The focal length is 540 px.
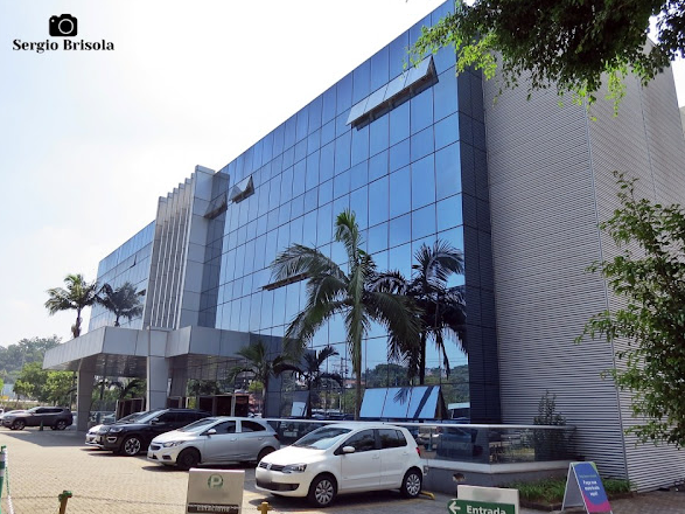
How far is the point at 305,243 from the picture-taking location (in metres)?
26.4

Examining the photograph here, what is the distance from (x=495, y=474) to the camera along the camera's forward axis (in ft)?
40.0

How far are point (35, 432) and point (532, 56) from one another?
1459 inches

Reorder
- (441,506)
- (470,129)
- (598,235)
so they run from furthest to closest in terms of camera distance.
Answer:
(470,129) → (598,235) → (441,506)

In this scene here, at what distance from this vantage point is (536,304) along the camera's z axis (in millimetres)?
16871

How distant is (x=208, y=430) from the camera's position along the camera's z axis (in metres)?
16.5

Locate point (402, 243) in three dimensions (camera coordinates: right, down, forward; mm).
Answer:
(2254, -511, 20278)

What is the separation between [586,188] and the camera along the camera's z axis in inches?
639

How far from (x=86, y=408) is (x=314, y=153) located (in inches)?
942

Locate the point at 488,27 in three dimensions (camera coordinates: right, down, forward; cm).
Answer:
(295, -464, 1080)

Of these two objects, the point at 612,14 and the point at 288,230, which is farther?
the point at 288,230

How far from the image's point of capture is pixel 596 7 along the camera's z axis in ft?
31.6

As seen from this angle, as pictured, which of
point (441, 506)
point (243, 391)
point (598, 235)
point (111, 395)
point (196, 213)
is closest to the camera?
point (441, 506)

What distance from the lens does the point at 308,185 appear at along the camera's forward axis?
27.5 m

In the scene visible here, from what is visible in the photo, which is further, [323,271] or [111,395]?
[111,395]

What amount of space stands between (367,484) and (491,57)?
9606 millimetres

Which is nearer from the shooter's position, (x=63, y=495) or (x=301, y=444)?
(x=63, y=495)

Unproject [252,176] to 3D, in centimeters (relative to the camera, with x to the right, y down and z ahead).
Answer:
(-561, -500, 3360)

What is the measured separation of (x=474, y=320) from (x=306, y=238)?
11534 mm

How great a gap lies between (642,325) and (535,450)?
27.2 feet

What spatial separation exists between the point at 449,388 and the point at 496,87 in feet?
36.5

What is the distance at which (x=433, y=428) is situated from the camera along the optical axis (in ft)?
44.5

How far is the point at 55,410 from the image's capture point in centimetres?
3969
